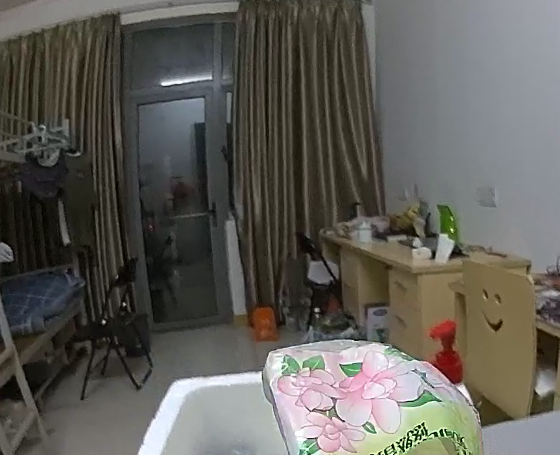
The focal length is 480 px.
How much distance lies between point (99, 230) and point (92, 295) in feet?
1.671

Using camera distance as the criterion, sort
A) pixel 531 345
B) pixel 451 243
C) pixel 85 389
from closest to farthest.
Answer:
pixel 531 345, pixel 451 243, pixel 85 389

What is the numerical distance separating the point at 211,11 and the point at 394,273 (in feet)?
9.571

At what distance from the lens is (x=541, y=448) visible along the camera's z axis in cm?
46.0

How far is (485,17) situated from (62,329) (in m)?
3.322

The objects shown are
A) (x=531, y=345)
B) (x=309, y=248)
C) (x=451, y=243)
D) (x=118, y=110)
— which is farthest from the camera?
(x=118, y=110)

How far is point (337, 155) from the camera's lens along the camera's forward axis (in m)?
3.908

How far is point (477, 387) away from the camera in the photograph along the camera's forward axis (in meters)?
1.321

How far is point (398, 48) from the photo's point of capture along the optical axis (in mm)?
3433

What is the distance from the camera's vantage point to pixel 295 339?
3.316 m

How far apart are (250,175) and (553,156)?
246.3cm

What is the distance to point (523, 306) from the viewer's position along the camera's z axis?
1054 mm

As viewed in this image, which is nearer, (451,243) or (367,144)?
(451,243)

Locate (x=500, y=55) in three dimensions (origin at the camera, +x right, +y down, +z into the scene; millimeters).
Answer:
(1006, -918, 2091)

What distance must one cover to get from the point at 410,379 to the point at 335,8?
166.62 inches

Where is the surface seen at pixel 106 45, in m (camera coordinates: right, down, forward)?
(-1.500, -1.582, 3.620)

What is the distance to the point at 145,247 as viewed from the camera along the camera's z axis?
3938 millimetres

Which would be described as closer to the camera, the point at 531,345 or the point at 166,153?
the point at 531,345

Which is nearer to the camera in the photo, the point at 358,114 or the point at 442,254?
the point at 442,254

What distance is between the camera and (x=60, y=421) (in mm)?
2360

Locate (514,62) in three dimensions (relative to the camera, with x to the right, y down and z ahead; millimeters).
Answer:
(1025, -852, 1979)

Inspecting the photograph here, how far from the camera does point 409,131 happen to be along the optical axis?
330.0cm

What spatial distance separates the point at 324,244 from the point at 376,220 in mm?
608
